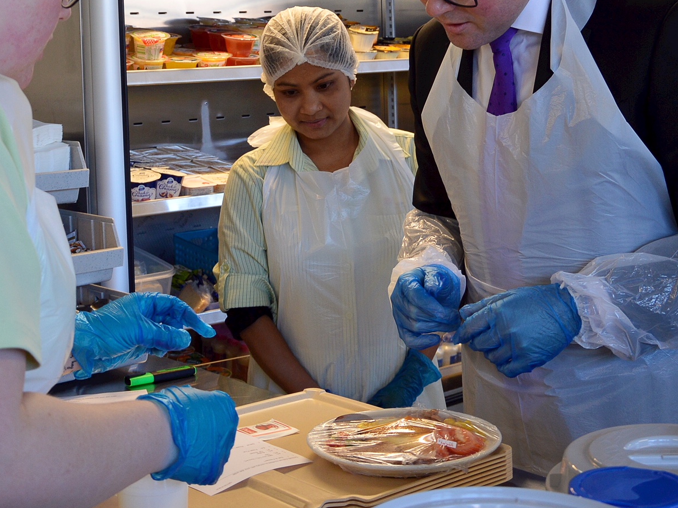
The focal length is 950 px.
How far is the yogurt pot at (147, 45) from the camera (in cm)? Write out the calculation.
Edge pixels: (131, 35), (169, 35)
Actual span across the view ≈ 11.7 cm
Apparent span = 169 − 131 = 38 px
Depth = focal length × actual span ÷ apparent span = 950 × 11.7 ÷ 38 = 292.5 cm
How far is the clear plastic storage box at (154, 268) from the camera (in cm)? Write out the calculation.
Edge pixels: (138, 247), (138, 291)
Actual span across the view ≈ 13.7 cm
Apparent span = 291 − 247 = 44 px
Depth = focal length × actual span ÷ apparent span = 950 × 13.7 ÷ 44 = 295.8 cm
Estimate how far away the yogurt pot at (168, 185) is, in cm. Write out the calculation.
Edge pixels: (155, 182), (182, 182)
Actual span across the view ≈ 8.2 cm
Apparent span = 182 − 155 = 27 px
Depth = focal length × actual span ÷ apparent span = 950 × 8.2 ÷ 27 = 288.5 cm
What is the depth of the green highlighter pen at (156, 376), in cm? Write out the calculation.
Edge pixels: (126, 386), (196, 371)
Actual span across the view ≈ 16.0 cm
Apparent span = √((196 − 126)² + (386 − 371)²) = 72 px
Depth = focal length × actual span ÷ apparent span = 950 × 16.0 ÷ 72 = 211.1 cm
